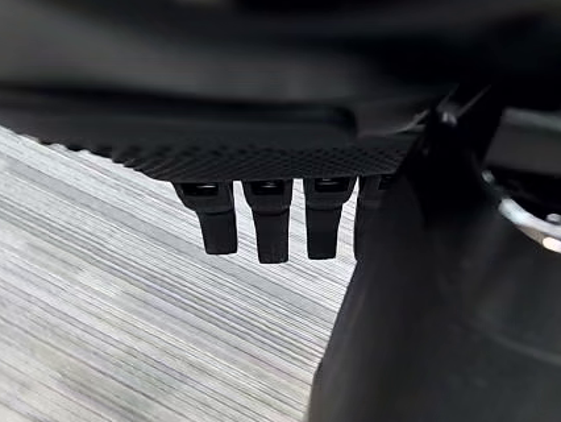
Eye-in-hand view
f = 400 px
(1) Depth to pixel (109,141), please. (Unit: centimetres) Round it. Say it as you would aloud.
Solution: seven centimetres
(2) camera to pixel (548,54) distance pls
(Unit: centimetres) Round it. Say it as you would aloud.
Solution: five centimetres
(3) Camera distance of pixel (394,209)? (Unit: centimetres) Round it. Say it as you would aloud.
Solution: seven centimetres
(4) If I'm looking through this camera, how far away is pixel (270,238)? (Unit: centimetres) Round it. Say it as you would aloud.
Solution: seventeen centimetres
(5) Could you estimate how far pixel (84,410) is from the camera? (Unit: centimetres) Round it. Say it as you would aloud.
Solution: fifty-six centimetres
(6) What depth would a depth sensor at the camera report for pixel (73,372)? (Unit: centimetres) Round it. Say it as you would aloud.
Solution: fifty-eight centimetres
(7) Please tell me the depth of pixel (49,314) as seen from the camera. (Unit: centimetres) Round it. Say it as you would aloud.
Solution: sixty-two centimetres
